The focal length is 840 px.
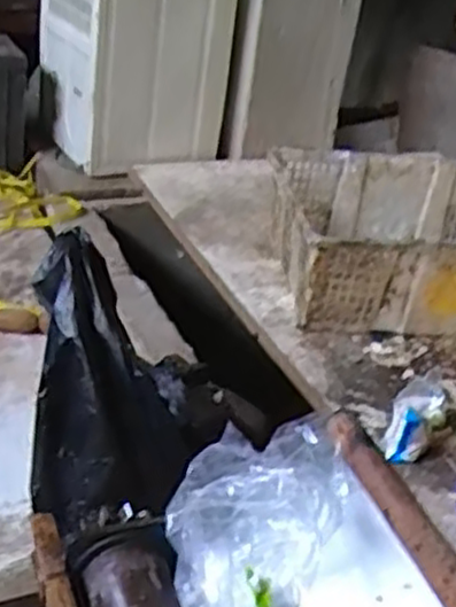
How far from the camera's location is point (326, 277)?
121.5 cm

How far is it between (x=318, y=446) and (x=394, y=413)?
53.3 cm

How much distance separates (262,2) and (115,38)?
297 millimetres

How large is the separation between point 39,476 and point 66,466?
0.035 meters

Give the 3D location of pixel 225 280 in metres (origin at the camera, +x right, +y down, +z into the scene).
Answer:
(-0.004, -0.037, 1.371)

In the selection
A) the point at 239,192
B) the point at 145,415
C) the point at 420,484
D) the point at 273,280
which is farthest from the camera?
the point at 239,192

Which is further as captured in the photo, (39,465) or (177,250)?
(177,250)

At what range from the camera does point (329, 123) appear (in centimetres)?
188.6

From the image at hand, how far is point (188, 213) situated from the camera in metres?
1.564

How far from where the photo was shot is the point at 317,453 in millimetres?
549

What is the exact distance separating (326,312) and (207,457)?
0.742 m

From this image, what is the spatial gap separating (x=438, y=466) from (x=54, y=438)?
0.473 metres

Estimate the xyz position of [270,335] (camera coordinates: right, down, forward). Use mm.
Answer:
(62, 48, 1258)

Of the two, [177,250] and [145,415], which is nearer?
[145,415]

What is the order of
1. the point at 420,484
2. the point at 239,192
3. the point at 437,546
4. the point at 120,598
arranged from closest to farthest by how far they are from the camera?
the point at 437,546, the point at 120,598, the point at 420,484, the point at 239,192

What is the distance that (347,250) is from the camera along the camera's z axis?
46.97 inches

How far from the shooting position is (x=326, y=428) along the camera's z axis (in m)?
0.557

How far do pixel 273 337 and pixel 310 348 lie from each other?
5.9cm

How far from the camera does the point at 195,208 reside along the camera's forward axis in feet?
5.189

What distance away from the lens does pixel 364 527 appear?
54.4cm

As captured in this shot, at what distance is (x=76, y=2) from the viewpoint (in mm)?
1601

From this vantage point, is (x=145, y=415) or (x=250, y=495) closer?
(x=250, y=495)

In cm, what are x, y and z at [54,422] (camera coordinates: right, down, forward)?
(-17.8, 12.3, 85.7)
